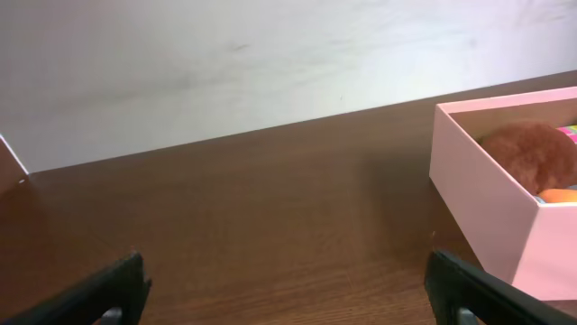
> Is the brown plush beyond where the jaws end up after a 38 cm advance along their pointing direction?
no
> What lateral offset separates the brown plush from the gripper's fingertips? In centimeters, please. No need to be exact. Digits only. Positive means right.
+24
